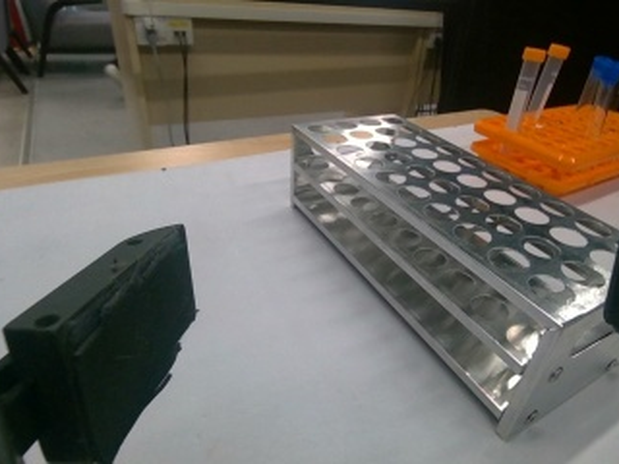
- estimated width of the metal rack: 11.4 cm
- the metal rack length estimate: 24.4 cm
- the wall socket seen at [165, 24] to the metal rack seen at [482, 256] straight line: 148.3 cm
